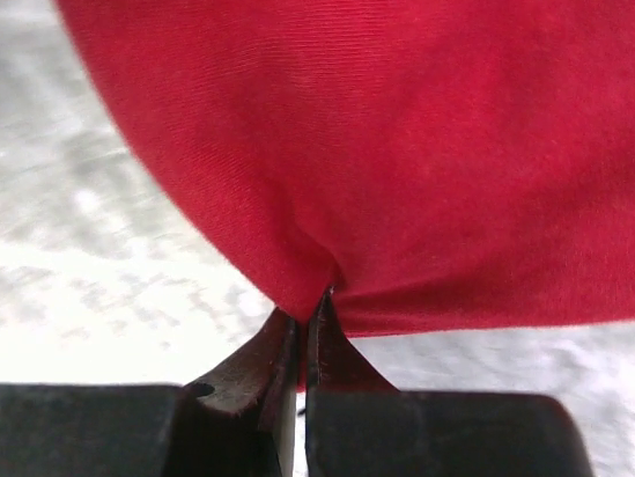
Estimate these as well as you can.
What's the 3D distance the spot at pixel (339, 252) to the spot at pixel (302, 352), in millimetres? 52mm.
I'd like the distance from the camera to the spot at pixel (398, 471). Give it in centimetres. 3.0cm.
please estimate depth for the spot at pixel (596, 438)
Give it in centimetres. 16.6cm.
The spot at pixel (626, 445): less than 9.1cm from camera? No.
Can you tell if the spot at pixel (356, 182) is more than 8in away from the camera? No.
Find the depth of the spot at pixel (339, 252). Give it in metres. 0.143m.
